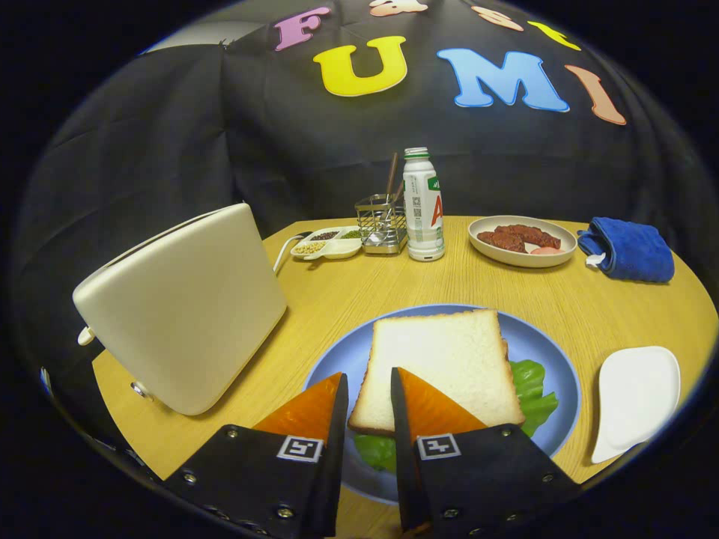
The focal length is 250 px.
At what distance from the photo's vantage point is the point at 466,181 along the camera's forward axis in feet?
1.915

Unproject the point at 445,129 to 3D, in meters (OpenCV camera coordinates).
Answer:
(0.225, -0.437, 0.532)

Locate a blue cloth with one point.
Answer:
(627, 248)

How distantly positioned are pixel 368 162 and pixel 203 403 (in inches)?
28.54

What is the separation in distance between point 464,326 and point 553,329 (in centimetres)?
13.0

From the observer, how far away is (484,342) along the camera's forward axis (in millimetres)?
154

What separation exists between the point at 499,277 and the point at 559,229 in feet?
0.681

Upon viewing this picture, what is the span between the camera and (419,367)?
15.1 centimetres

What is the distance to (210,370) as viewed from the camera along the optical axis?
0.178 metres

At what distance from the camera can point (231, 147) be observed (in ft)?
2.524

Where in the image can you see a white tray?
(635,396)

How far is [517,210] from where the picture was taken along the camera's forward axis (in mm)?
563

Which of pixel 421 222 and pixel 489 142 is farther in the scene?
pixel 489 142

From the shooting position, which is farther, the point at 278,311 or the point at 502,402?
the point at 278,311

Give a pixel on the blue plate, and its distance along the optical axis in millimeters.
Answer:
[561, 359], 133 millimeters

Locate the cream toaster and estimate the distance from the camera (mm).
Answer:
(181, 307), 159 mm

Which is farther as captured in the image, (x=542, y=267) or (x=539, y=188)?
(x=539, y=188)

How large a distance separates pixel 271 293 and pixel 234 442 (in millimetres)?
228

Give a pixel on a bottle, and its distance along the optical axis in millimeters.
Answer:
(423, 206), 352 millimeters

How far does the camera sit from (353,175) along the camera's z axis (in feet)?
2.265

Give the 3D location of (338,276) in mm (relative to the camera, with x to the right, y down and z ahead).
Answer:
(-33, 13, 389)

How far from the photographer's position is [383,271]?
383 mm

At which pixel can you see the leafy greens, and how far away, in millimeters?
(532,392), 121 millimeters
